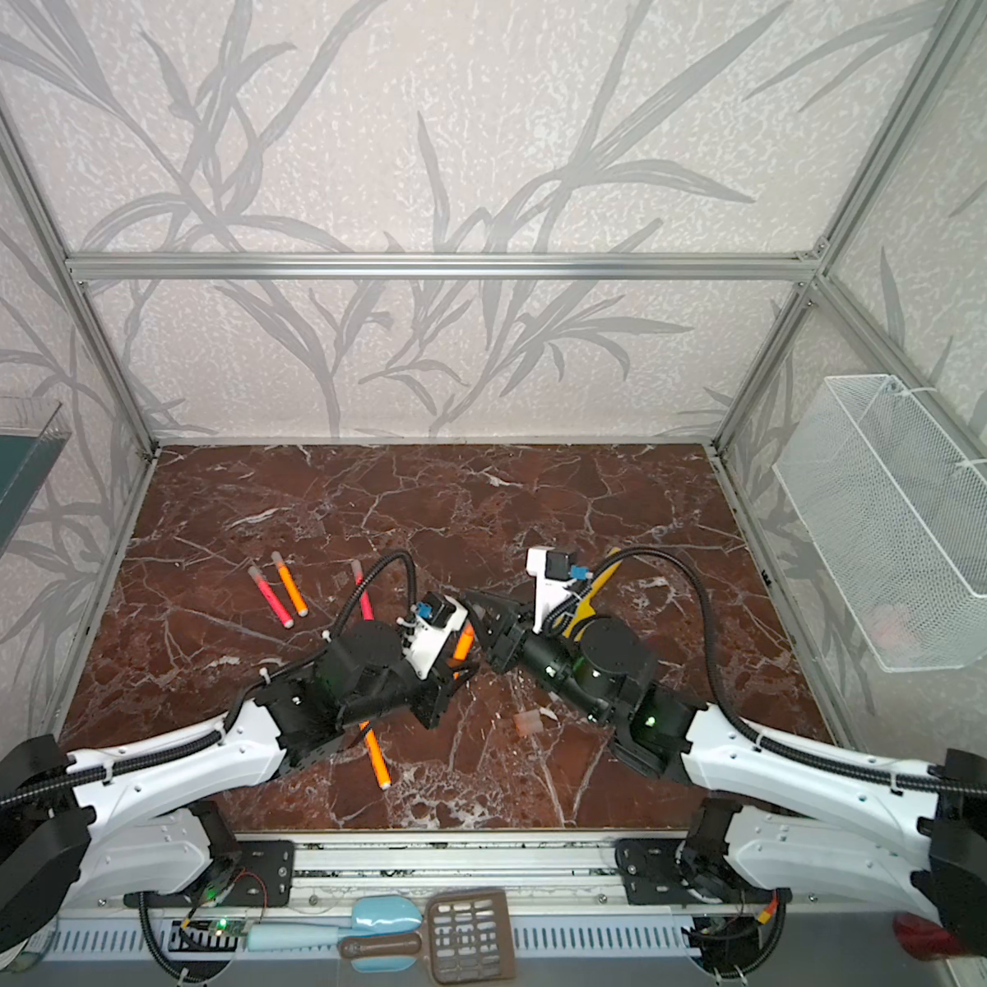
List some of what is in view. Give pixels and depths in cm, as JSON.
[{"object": "orange pen beside red", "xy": [278, 558], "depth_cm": 105.1}, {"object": "clear pen cap pair", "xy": [528, 723], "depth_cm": 86.8}, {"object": "white wire mesh basket", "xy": [937, 563], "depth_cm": 63.4}, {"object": "clear pen cap pair", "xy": [525, 725], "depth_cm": 86.9}, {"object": "brown slotted spatula", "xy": [467, 938], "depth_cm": 71.5}, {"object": "green circuit board", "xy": [188, 935], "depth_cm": 73.3}]
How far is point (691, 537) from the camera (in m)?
1.09
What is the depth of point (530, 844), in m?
0.79
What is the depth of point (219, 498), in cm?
115.0
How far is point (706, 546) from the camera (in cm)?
107.8
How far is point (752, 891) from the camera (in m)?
0.64
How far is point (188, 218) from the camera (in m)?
0.93
